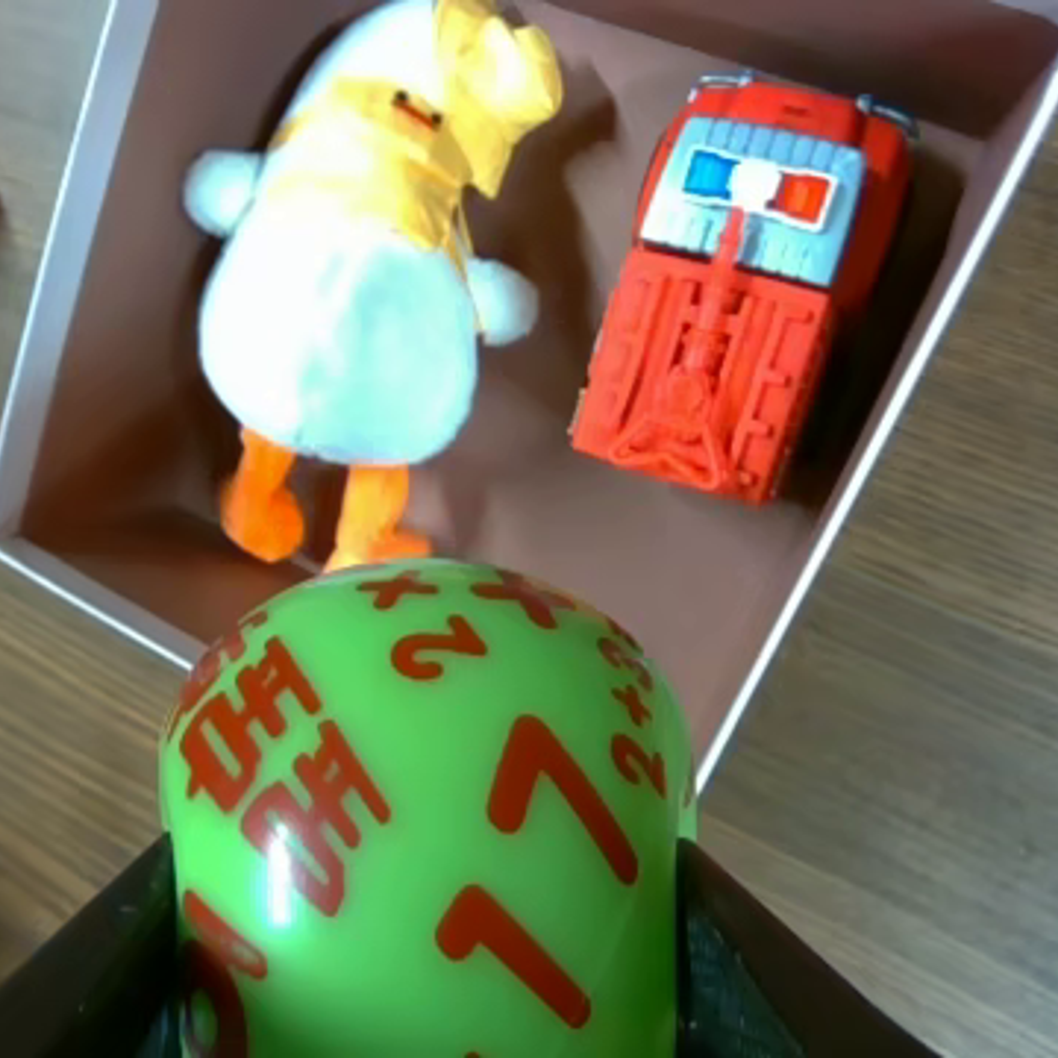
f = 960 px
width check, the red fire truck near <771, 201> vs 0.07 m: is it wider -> nope
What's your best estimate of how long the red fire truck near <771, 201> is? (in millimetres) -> About 91 mm.
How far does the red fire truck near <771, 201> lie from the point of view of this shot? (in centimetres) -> Somewhere near 19.3 cm.
